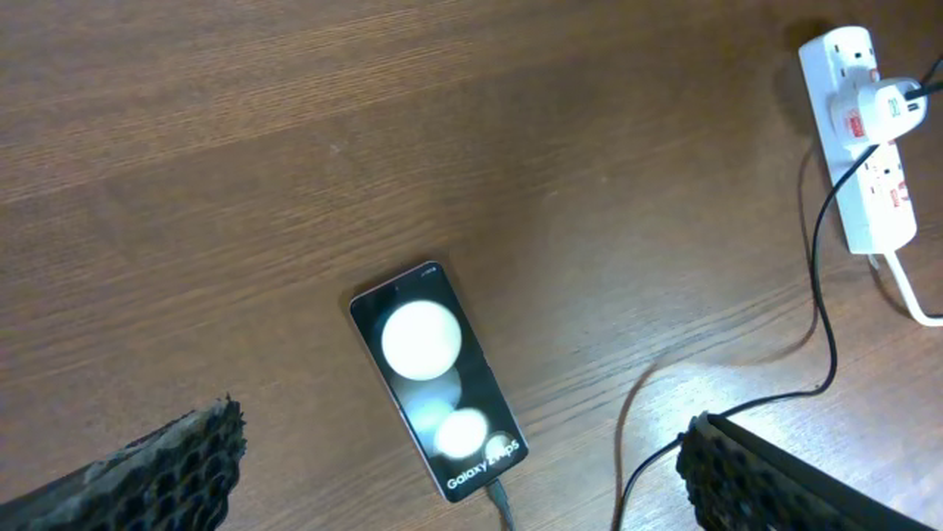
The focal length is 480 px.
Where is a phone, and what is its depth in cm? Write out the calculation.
Pixel: (407, 314)
Edge pixels: (390, 279), (489, 482)
Size in pixels = sqrt((489 - 390)**2 + (482 - 279)**2) = 226 px
Actual size ~ 16.5 cm
Depth = focal length * actual size / size in pixels = 480 * 16.5 / 226 = 35.0 cm
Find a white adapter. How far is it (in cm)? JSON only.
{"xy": [865, 112], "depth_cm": 39.2}
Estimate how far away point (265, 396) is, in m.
0.315
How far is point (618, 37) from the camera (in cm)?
39.0
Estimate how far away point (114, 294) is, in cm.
29.3
